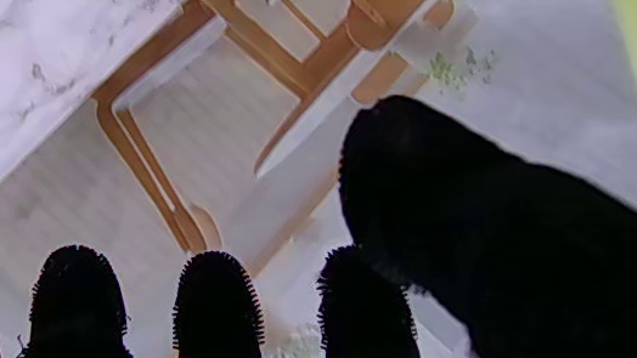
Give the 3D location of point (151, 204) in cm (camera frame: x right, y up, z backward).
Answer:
(-13.8, -2.1, -53.5)

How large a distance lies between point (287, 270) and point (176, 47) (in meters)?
0.210

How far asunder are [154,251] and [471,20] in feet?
1.226

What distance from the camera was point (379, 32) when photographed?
62.3cm

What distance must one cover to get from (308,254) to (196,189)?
0.358 feet

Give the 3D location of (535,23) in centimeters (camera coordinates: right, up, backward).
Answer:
(21.1, 15.5, -67.8)

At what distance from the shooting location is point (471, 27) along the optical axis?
65.7 centimetres

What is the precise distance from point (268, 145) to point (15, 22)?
337mm

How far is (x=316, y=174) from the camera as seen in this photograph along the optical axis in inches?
23.08

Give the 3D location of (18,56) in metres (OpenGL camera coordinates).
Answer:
(-0.134, 0.055, -0.280)

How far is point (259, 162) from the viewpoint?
57.3cm

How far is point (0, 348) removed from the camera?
468mm

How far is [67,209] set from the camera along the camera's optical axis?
0.508m

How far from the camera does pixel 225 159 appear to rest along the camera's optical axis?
1.851ft

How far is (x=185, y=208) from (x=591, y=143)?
0.383 m

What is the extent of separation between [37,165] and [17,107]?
184 mm

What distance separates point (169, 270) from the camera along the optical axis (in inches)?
20.97

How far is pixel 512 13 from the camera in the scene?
0.673 m
